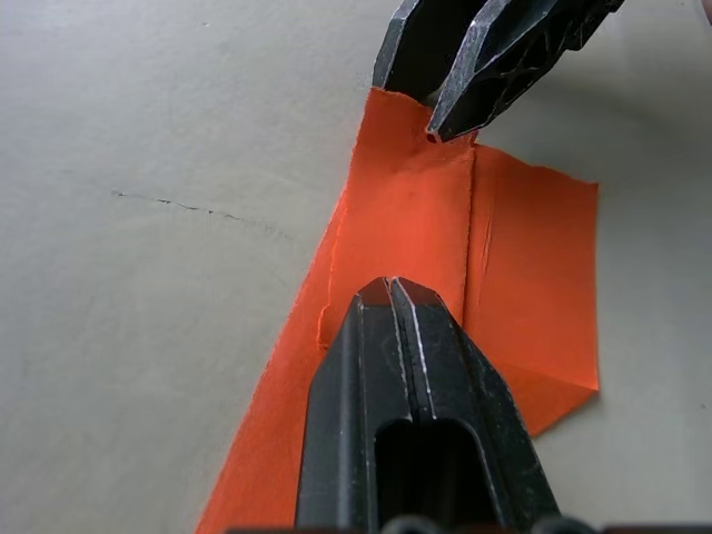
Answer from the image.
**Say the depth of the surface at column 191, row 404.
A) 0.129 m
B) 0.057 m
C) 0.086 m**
C

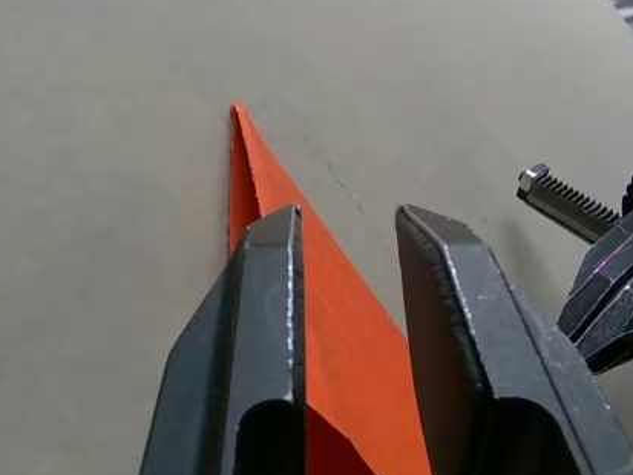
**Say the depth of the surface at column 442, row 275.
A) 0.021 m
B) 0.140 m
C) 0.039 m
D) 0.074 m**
D

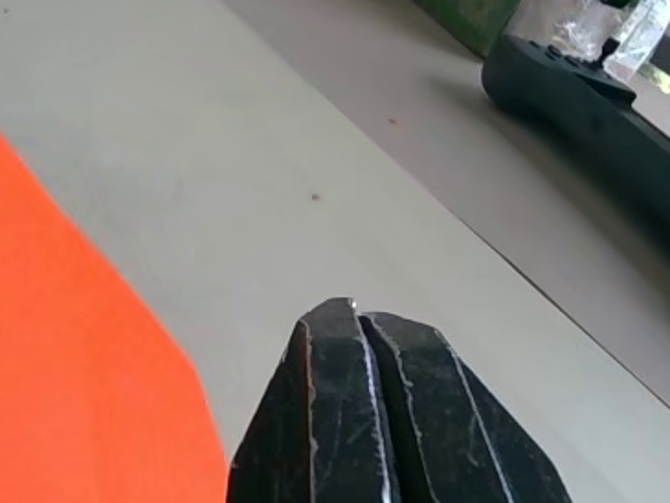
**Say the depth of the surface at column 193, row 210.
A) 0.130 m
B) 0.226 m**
B

